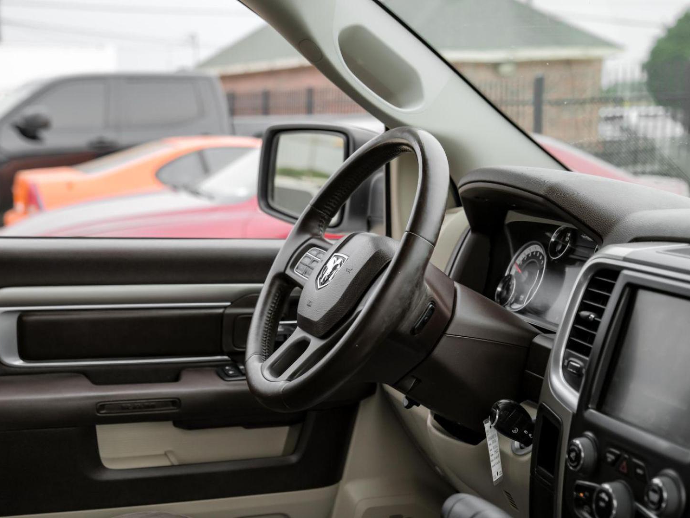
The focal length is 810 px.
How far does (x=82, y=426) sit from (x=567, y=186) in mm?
1219

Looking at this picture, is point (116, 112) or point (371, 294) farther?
point (116, 112)

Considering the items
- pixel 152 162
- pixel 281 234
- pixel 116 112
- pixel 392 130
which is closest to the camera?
pixel 392 130

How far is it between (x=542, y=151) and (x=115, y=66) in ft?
28.6

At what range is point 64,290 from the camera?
6.35 feet

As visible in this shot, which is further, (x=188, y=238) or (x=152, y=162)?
(x=152, y=162)

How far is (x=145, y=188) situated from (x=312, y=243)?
3.76m

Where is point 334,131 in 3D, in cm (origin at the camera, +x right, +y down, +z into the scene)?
(-3, -33, 206)

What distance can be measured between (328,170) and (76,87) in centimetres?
528

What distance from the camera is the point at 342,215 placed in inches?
80.6

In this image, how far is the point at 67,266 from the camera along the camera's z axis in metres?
1.93

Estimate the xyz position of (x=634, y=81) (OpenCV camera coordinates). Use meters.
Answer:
(0.78, -0.48, 2.20)

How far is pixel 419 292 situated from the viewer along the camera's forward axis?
1.25m

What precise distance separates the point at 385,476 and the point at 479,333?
81cm

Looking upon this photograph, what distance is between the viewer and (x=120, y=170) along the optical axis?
5503 millimetres

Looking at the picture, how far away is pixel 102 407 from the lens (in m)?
1.87

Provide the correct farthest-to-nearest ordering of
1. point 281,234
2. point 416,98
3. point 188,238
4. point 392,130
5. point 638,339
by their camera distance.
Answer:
point 281,234 → point 188,238 → point 416,98 → point 392,130 → point 638,339

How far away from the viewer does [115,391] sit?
6.20ft

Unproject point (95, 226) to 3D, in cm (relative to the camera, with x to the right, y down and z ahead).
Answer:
(-100, -13, 320)

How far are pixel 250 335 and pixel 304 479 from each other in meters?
0.69

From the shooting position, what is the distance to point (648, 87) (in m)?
2.13

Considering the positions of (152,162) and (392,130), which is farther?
(152,162)

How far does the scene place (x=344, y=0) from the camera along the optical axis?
5.43ft
